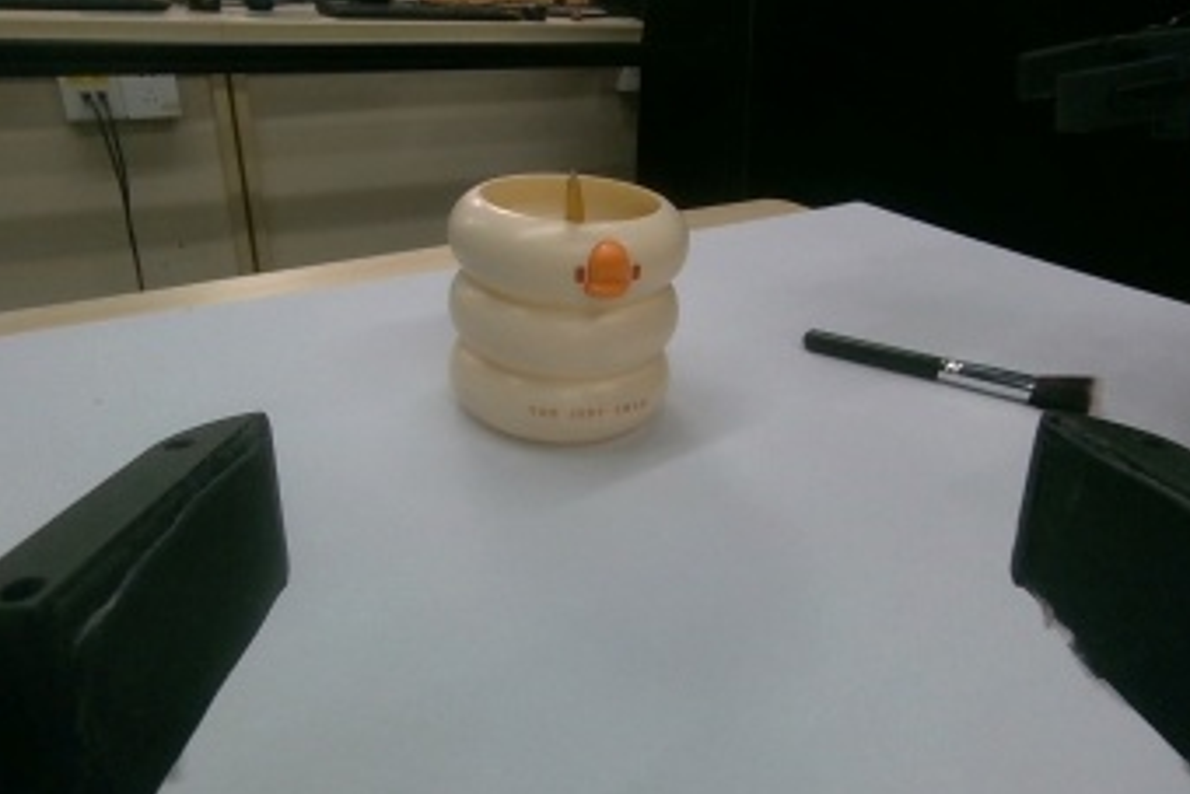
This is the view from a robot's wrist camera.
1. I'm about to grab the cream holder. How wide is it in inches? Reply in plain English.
roughly 3.8 inches
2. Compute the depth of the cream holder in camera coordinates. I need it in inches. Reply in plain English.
Close to 11.7 inches.
